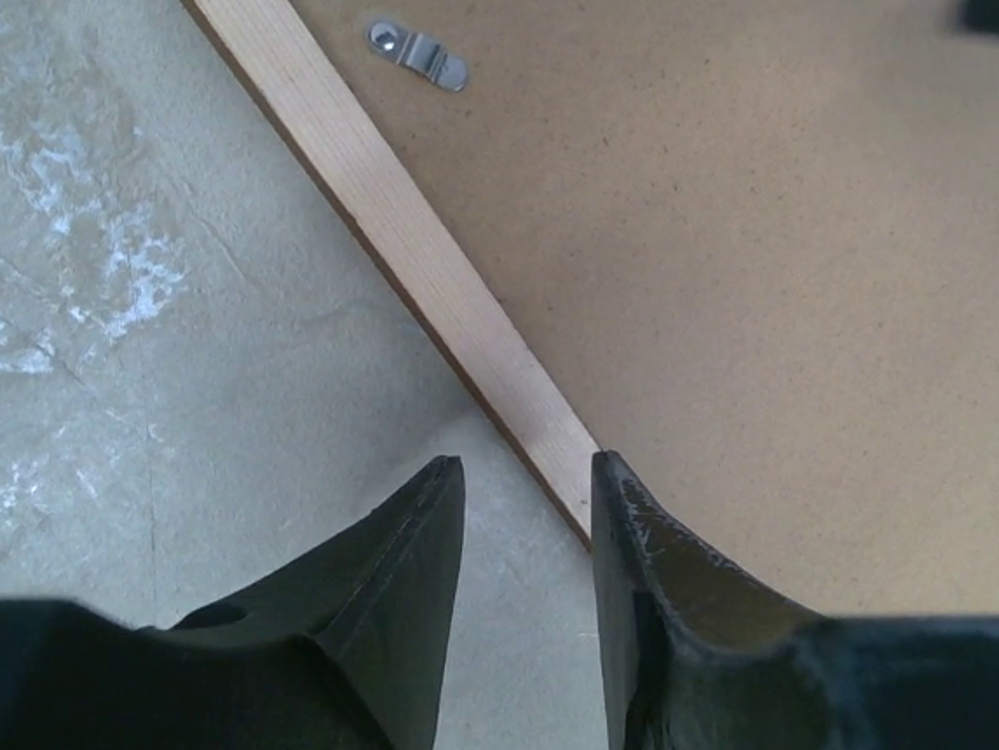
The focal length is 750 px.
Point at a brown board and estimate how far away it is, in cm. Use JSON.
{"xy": [881, 252], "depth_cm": 21.6}
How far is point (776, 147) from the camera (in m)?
0.20
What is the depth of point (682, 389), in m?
0.20
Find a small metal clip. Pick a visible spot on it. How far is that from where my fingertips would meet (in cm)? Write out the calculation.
Where the fingertips would meet: at (527, 469), depth ≈ 14.8 cm
Small metal clip: at (410, 47), depth ≈ 16.0 cm
Forward = object depth - fingertip depth = 16.0 - 14.8 = 1.2 cm
Right of the fingertips ≈ -2.6 cm
Down from the fingertips ≈ -8.8 cm
Distance = √(forward² + right² + down²) = √(1.2² + (-2.6)² + (-8.8)²) = 9.3 cm
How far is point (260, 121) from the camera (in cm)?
16.1
